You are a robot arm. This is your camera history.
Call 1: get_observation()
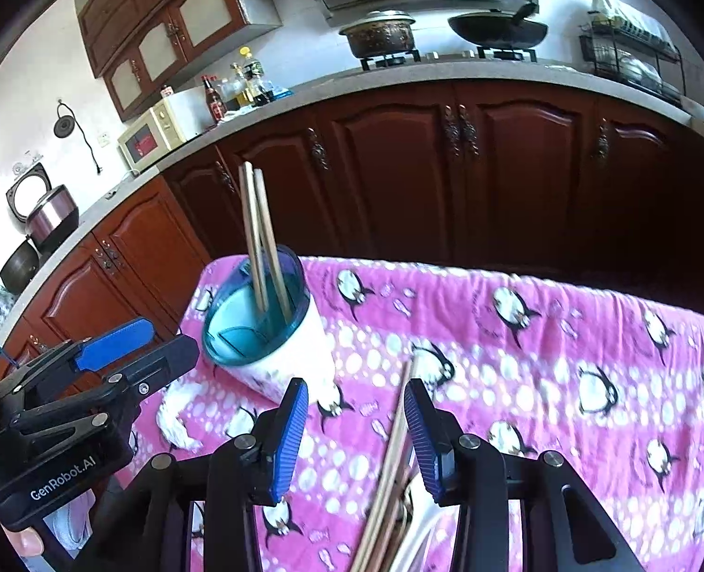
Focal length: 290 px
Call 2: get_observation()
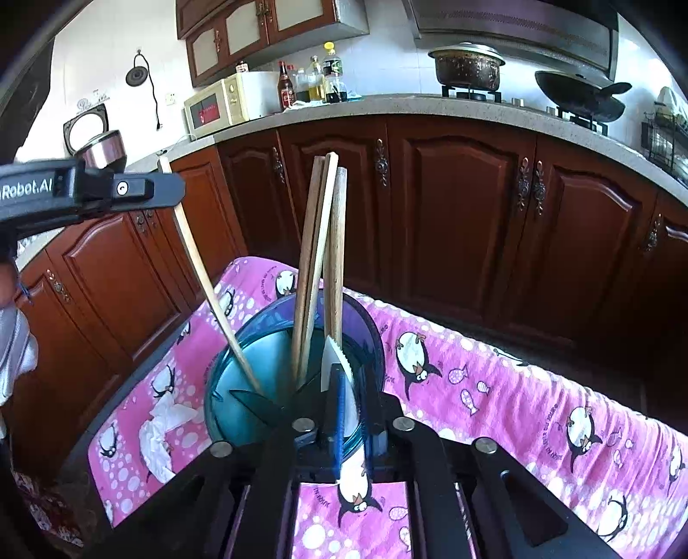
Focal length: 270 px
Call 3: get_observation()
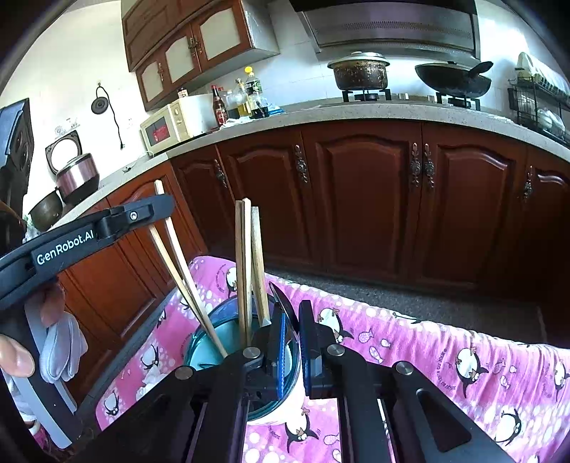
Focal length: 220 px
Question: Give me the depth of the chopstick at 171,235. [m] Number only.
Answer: 0.154

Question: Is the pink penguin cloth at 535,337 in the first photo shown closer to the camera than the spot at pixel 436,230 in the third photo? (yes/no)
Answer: yes

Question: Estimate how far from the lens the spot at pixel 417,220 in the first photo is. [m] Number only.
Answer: 0.910

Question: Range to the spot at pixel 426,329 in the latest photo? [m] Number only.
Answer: 0.217

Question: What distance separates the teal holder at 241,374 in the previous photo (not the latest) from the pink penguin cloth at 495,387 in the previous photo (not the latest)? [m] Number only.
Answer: 0.217

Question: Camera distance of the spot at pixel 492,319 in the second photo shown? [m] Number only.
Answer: 0.839

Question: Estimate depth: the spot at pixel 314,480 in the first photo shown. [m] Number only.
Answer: 0.232

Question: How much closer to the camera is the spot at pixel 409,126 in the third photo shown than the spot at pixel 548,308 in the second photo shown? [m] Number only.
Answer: 0.179

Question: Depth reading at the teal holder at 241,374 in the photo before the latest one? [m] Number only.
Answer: 0.184

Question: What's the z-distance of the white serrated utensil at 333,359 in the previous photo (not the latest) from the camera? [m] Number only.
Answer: 0.119

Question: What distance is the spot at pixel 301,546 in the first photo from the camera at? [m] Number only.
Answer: 0.180

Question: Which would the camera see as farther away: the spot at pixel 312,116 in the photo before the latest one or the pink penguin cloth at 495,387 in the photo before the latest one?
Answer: spot at pixel 312,116 in the photo before the latest one

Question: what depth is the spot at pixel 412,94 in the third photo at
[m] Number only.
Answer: 0.767

